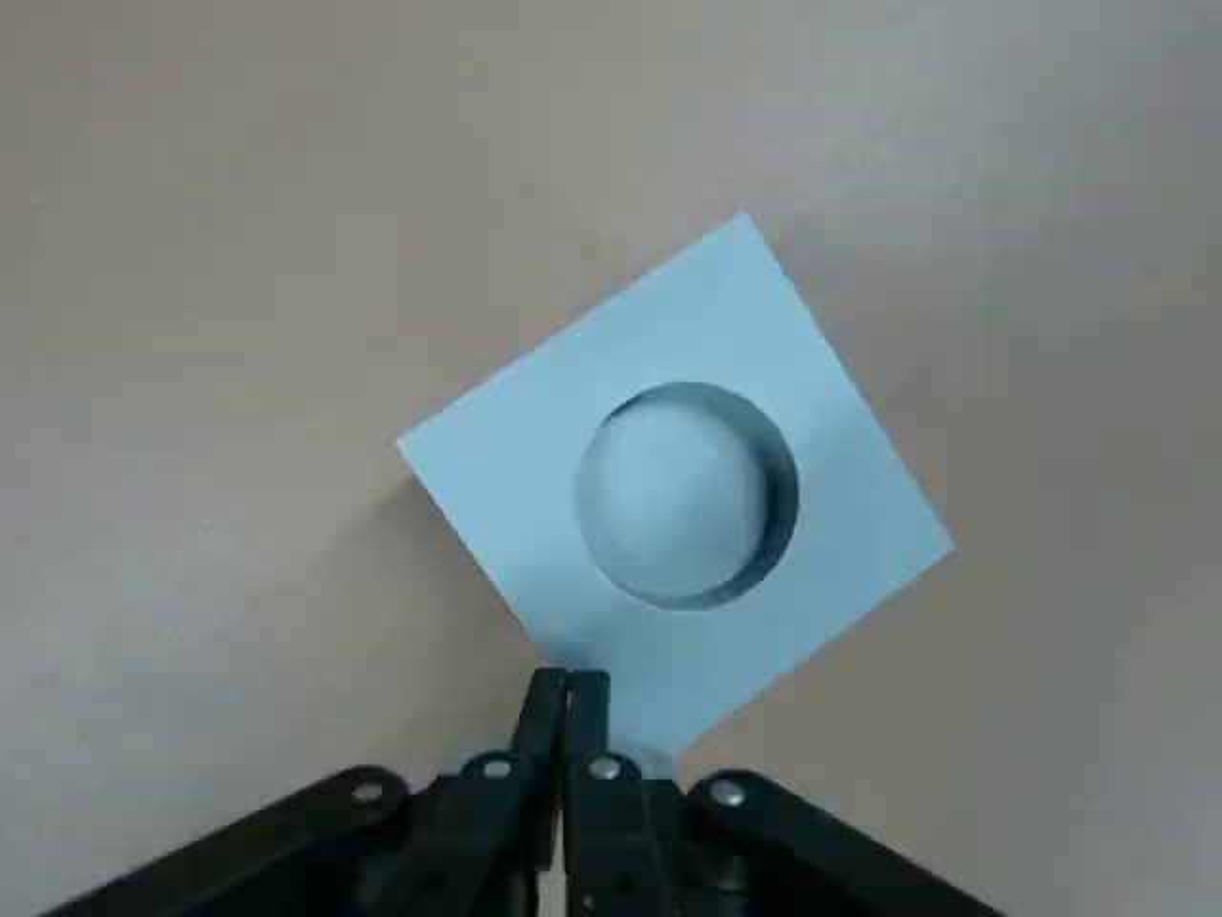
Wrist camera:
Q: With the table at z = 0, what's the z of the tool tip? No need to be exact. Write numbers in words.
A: Nine centimetres
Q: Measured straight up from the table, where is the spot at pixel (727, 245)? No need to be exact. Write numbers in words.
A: Eight centimetres
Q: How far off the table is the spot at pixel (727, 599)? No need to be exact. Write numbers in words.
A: Eight centimetres
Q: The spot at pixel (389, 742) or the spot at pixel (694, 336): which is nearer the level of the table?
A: The spot at pixel (389, 742)
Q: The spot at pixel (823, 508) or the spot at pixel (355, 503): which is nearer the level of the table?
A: The spot at pixel (355, 503)
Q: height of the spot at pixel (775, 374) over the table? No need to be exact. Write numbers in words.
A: Eight centimetres
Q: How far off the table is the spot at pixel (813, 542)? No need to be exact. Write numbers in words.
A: Eight centimetres
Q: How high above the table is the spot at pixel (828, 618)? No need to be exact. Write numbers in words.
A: Eight centimetres
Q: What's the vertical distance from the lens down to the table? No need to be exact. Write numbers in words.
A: Twenty-four centimetres
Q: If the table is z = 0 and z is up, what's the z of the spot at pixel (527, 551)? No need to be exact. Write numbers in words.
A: Eight centimetres
